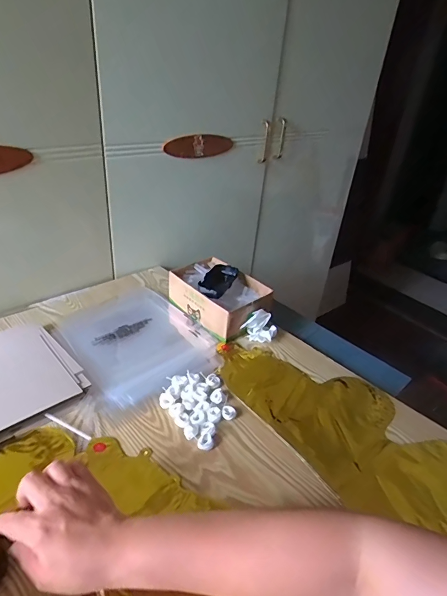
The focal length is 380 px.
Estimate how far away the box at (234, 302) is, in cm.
74.9
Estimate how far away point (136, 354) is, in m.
0.669
